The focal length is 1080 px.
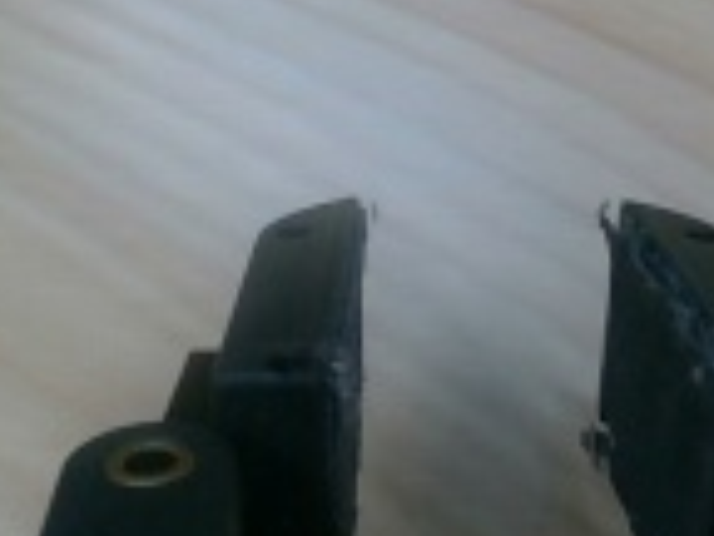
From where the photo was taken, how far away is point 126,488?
0.068m

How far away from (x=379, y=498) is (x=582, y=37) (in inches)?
2.61

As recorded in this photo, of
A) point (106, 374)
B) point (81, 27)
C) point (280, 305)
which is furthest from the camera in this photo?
point (81, 27)

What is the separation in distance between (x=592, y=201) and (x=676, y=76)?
22mm

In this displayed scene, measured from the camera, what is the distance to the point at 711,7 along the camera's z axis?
0.467 feet

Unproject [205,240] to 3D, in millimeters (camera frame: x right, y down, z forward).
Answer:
(-19, -3, 133)

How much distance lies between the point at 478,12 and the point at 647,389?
72mm

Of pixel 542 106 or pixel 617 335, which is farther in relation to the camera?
pixel 542 106

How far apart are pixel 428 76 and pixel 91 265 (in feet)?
0.162

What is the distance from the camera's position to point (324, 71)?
5.61 inches

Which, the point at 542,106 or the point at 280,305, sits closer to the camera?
the point at 280,305

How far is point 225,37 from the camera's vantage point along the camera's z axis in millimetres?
146

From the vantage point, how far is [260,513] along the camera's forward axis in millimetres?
75

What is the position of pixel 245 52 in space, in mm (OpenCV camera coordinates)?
(-15, -29, 144)

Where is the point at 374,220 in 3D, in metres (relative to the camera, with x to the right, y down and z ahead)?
(0.002, -0.006, 0.133)

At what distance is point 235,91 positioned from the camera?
0.466 feet

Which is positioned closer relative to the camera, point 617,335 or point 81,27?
point 617,335

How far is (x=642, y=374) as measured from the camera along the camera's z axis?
0.292 feet

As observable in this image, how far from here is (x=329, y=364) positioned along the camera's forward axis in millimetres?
74

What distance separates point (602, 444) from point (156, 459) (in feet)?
0.204

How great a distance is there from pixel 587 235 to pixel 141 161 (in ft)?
0.187

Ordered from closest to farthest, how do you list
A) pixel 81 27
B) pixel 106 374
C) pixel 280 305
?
1. pixel 280 305
2. pixel 106 374
3. pixel 81 27

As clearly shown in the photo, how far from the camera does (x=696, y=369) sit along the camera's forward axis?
0.255 ft
